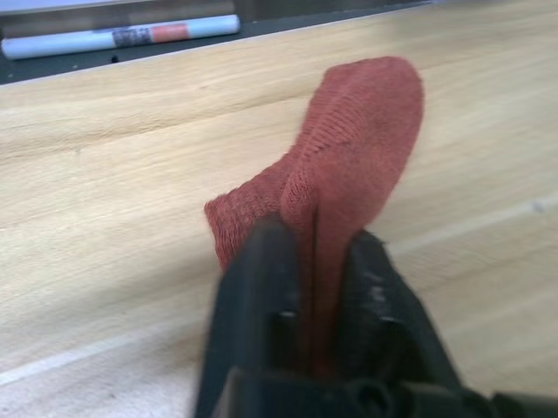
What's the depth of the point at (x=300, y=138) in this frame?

4.4 in

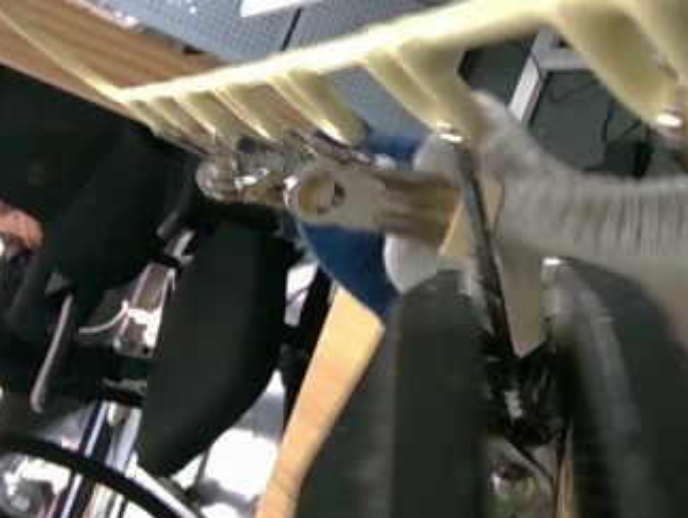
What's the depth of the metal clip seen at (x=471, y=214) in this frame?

3.8 in

